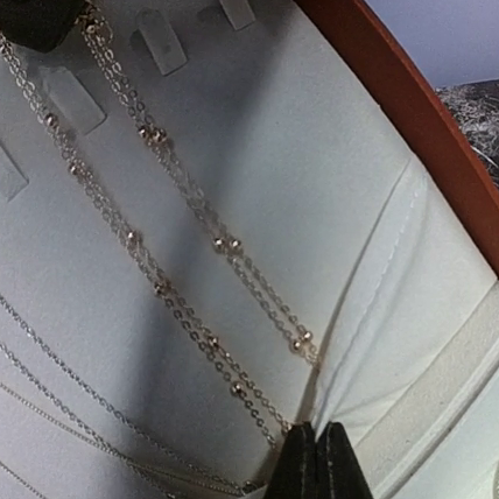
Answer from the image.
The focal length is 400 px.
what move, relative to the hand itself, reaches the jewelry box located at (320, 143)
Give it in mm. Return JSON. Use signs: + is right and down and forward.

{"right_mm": 0, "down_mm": -64, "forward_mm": 45}

